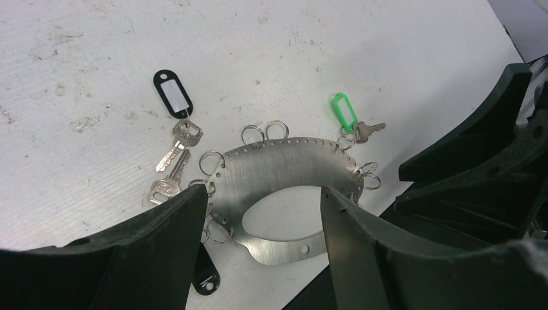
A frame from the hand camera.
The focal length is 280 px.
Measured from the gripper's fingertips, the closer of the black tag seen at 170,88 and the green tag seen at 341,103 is the black tag.
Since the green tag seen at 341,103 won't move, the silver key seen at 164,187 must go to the right in the image to meet it.
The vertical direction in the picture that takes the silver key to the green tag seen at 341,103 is up.
